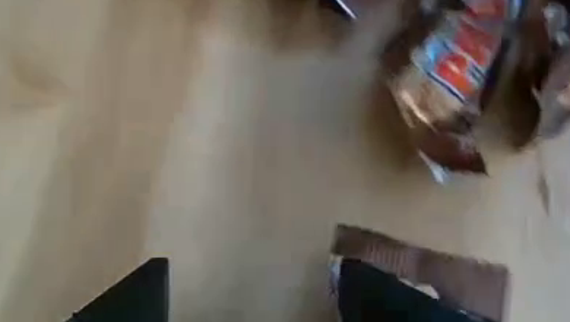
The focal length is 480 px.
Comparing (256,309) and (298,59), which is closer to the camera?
(256,309)

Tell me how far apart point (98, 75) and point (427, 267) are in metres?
0.11

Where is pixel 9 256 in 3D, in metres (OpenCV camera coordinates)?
(-0.070, 0.024, 0.111)

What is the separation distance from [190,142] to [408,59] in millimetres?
66

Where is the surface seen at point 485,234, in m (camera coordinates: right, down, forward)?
(0.057, 0.021, 0.142)

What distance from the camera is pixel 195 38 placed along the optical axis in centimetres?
14.9

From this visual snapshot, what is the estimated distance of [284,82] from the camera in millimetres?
149

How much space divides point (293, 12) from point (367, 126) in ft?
0.15

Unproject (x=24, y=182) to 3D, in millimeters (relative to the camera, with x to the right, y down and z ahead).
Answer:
(-70, 5, 120)

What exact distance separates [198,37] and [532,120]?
10.9cm

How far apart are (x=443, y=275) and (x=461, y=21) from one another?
0.242 ft

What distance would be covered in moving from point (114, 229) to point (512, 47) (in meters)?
0.12

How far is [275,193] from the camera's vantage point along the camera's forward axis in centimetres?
13.4

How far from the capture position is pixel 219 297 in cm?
11.9

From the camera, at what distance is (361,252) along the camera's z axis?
0.13m

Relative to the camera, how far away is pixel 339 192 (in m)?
0.14

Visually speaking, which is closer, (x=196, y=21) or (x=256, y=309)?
(x=256, y=309)

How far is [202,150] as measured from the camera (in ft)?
0.44

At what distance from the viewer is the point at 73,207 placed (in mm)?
120

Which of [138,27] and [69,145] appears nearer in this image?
[69,145]

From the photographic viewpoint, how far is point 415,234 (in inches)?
5.41
